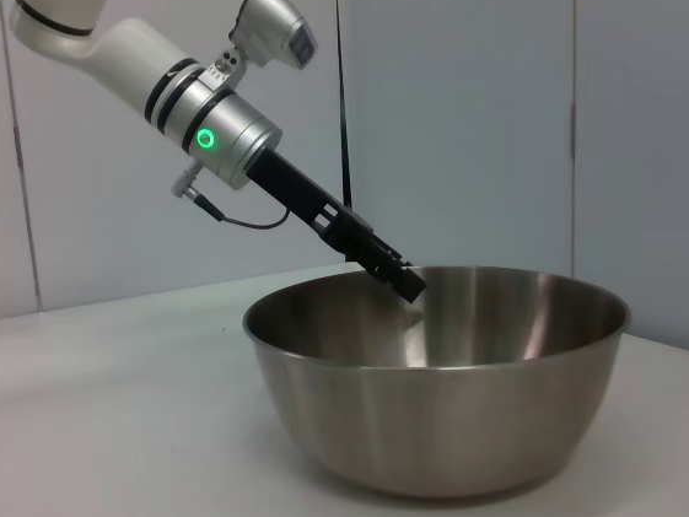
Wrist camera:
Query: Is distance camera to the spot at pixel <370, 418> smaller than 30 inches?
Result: yes
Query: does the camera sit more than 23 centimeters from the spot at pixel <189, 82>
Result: yes
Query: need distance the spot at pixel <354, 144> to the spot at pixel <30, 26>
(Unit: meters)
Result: ~0.556 meters
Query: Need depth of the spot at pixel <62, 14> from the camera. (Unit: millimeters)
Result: ~544 millimeters
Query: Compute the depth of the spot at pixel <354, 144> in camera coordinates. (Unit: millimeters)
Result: ~1048 millimeters
